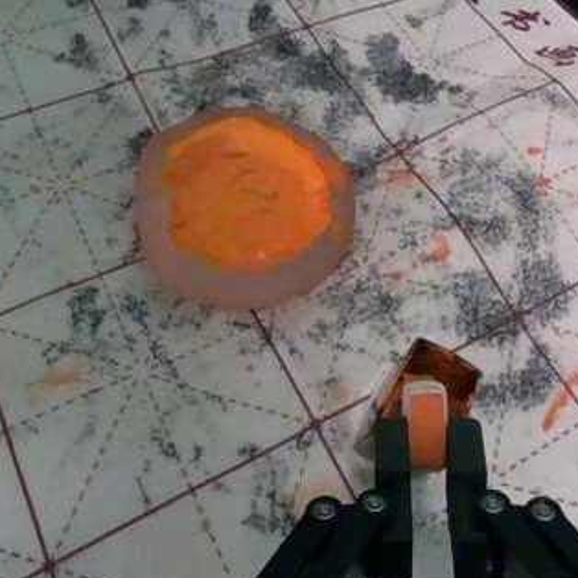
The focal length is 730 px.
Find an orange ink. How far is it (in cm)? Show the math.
Pixel: (247, 192)
Edges: (164, 162), (324, 229)
Span in pixels = √((324 - 164)² + (229 - 162)²) = 173 px
Actual span ≈ 7.8 cm
Distance = focal length · actual span / span in pixels = 730 · 7.8 / 173 = 32.9 cm
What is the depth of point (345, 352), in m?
0.29
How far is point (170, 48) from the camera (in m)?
0.38
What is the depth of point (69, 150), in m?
0.33
